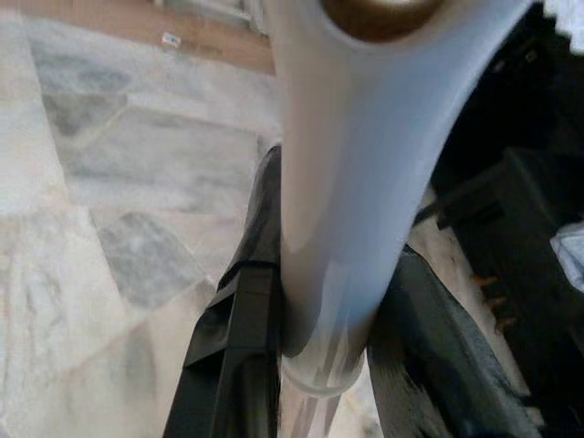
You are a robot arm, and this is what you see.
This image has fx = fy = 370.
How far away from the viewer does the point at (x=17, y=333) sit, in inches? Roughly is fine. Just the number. 24
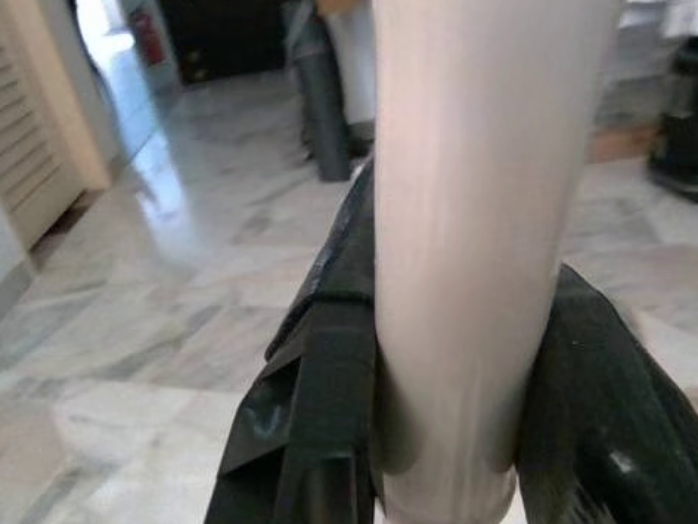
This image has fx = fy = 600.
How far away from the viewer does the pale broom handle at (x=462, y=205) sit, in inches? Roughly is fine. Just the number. 2
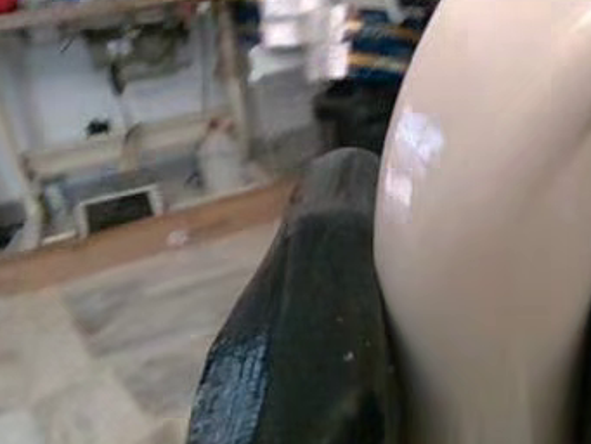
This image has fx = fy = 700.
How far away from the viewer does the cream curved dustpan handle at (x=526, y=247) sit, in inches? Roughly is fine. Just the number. 2
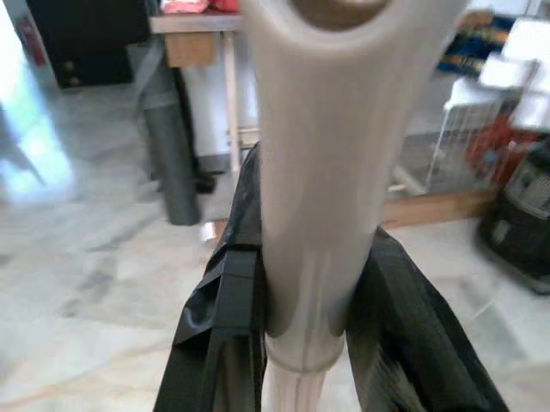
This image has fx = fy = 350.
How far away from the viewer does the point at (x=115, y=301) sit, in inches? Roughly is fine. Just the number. 38
